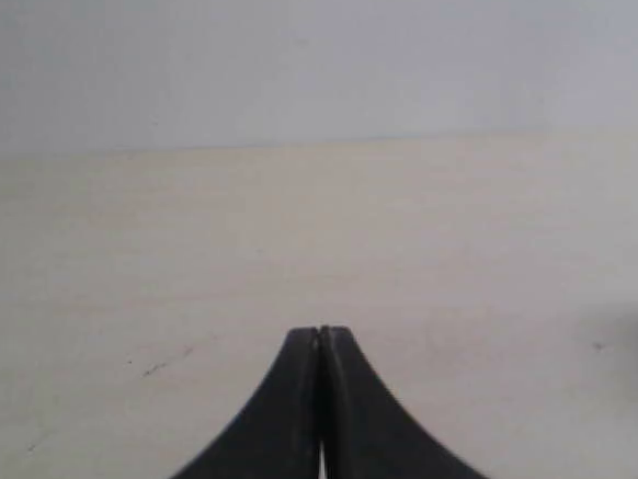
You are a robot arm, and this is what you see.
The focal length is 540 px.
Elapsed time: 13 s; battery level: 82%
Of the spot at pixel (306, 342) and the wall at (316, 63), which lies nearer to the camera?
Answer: the spot at pixel (306, 342)
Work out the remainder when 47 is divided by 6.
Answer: The remainder is 5
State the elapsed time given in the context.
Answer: 13 s
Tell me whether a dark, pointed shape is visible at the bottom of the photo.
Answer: Yes, a dark, pointed shape rises from the bottom edge.
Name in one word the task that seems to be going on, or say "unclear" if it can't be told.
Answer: Unclear
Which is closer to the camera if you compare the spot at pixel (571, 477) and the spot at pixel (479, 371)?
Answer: the spot at pixel (571, 477)
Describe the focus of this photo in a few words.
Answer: Soft and slightly blurry
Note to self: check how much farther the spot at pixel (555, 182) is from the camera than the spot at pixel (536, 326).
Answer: 21.0 centimeters
